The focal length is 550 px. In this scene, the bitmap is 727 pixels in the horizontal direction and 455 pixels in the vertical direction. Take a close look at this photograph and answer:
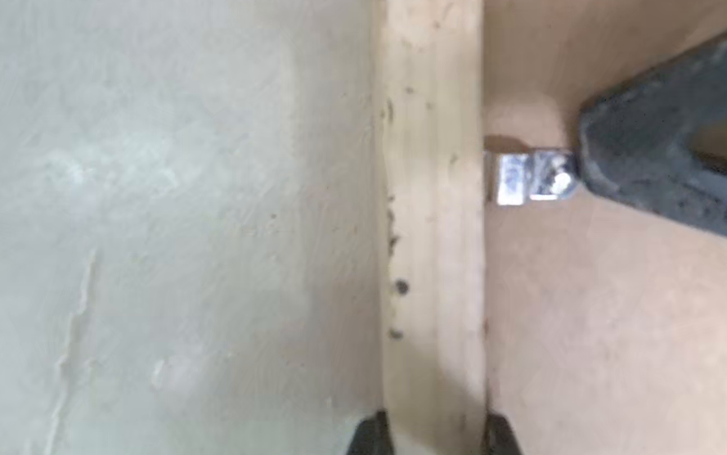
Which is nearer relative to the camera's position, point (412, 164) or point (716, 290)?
point (412, 164)

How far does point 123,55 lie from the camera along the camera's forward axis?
9.0 centimetres

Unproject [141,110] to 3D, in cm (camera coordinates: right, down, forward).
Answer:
(-3.5, -1.8, 9.3)

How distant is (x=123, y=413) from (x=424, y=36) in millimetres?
81

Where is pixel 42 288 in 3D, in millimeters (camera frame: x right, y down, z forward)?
(-52, 8, 102)

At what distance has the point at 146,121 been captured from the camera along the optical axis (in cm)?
9.3

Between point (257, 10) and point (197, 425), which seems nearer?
point (257, 10)

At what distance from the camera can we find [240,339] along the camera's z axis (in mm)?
105

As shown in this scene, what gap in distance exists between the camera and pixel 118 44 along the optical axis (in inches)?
3.54

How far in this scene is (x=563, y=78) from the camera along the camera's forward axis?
8.9 cm

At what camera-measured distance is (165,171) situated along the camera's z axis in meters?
0.096

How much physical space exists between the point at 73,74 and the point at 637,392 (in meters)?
0.115

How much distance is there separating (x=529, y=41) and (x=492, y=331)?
0.051 m

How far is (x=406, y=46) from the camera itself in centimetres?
7.5

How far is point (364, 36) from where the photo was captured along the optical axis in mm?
89

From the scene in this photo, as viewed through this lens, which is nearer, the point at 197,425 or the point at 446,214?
the point at 446,214

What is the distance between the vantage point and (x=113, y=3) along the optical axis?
0.289 ft

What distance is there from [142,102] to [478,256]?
59 mm

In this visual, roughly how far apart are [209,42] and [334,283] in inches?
1.72

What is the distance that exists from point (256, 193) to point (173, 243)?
0.016 metres

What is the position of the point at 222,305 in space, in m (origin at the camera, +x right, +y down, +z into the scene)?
(-0.024, 0.012, 0.103)
